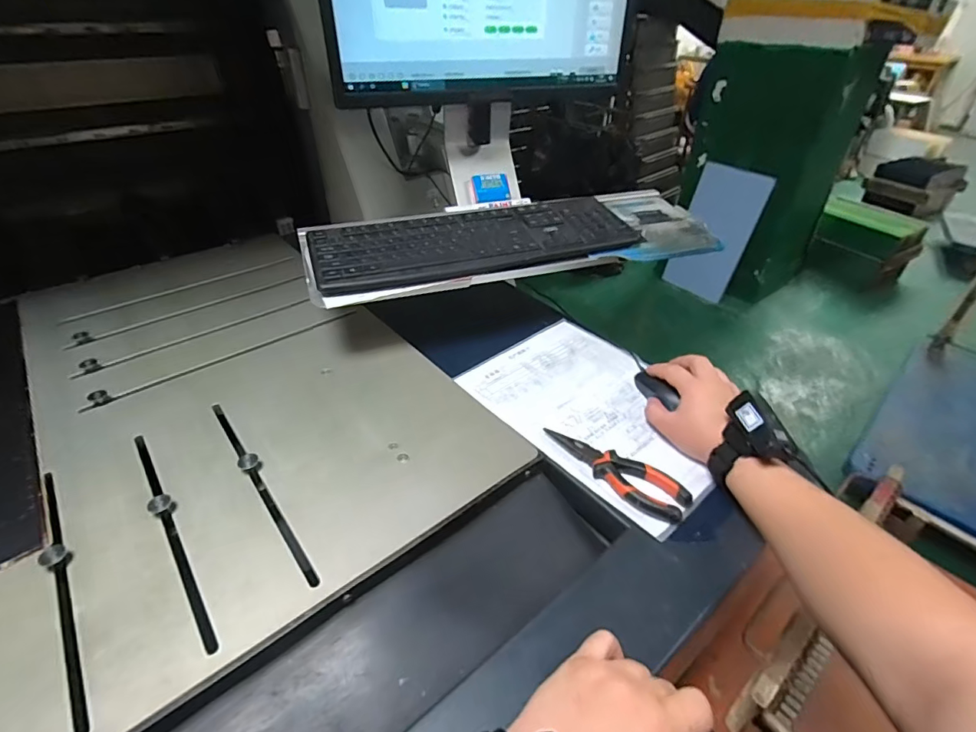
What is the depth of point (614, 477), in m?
0.478
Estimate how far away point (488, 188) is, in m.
0.766
